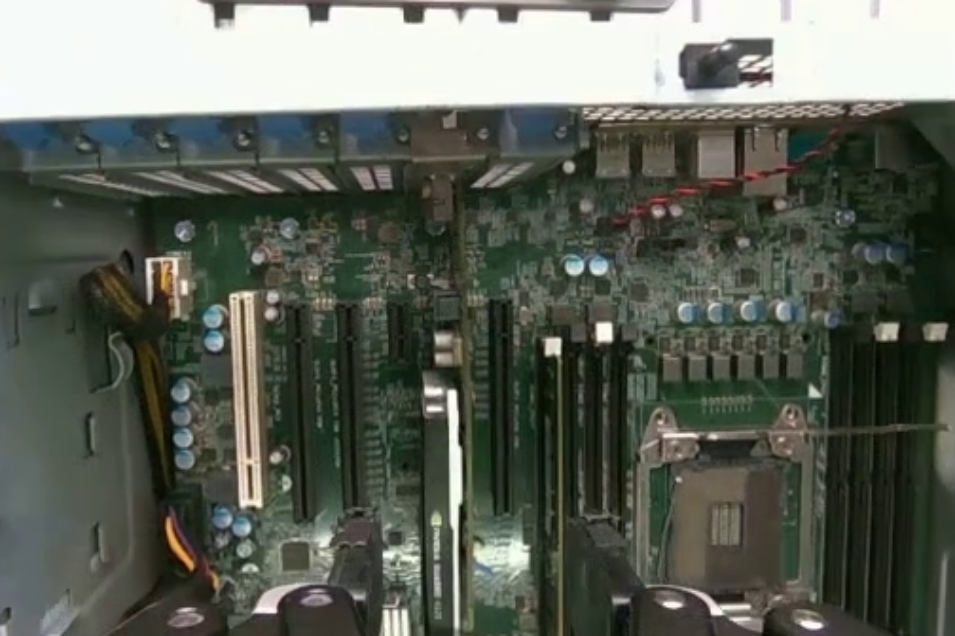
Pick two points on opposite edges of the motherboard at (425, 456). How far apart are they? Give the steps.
Physical size ≈ 27.0 cm
Edges: (189, 493), (832, 395)
Apparent size = sqrt((832 - 189)^2 + (493 - 395)^2) = 650 px
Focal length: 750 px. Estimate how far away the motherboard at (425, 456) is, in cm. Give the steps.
Distance from the camera = focal length * physical size / apparent size = 750 * 27.0 / 650 = 31.2 cm
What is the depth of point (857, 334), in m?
0.30
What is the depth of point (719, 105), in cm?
15.7
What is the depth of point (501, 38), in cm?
15.0
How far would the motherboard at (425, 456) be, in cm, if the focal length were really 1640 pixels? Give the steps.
Distance from the camera = focal length * physical size / apparent size = 1640 * 27.0 / 650 = 68.1 cm
